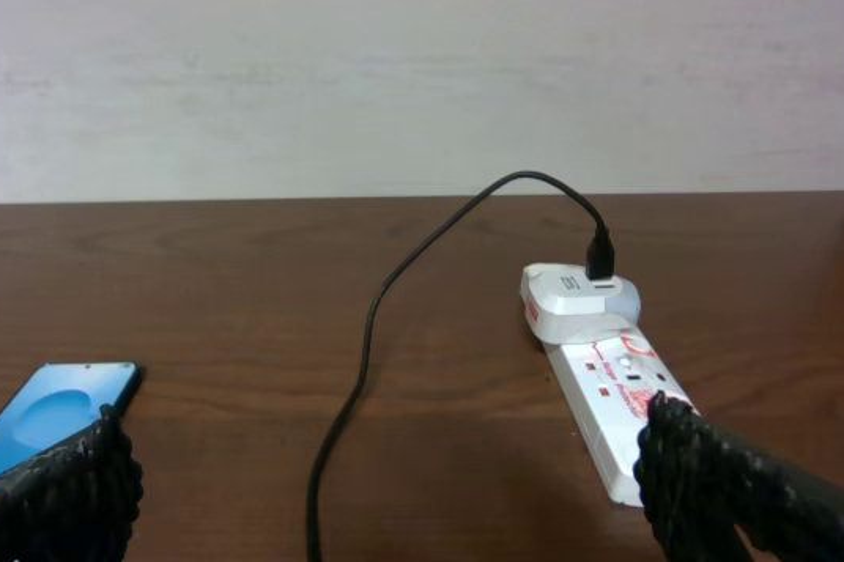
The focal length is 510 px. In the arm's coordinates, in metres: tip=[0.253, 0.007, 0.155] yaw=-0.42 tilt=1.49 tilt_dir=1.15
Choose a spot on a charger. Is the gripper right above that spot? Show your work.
Charger: pixel (367, 342)
Where the gripper would land: below the image
Error right in the image ≈ -0.012 m
Error up in the image ≈ 0.223 m
Image right, in the arm's axes = (cos(yaw), sin(yaw)) = (cos(-0.42), sin(-0.42)) = (0.913, -0.408)
Image up, in the arm's axes = (-sin(yaw), cos(yaw)) = (0.408, 0.913)
Move = error right * image right + error up * image up = -0.012 * (0.913, -0.408) + 0.223 * (0.408, 0.913) = (0.080, 0.208) m
New position = tip + move = (0.253, 0.007) + (0.080, 0.208) = (0.333, 0.215) m
Length of the move = sqrt(0.080^2 + 0.208^2) = 0.223 m
Lined up (within 0.02 m)? 0.223 >= 0.02, so no
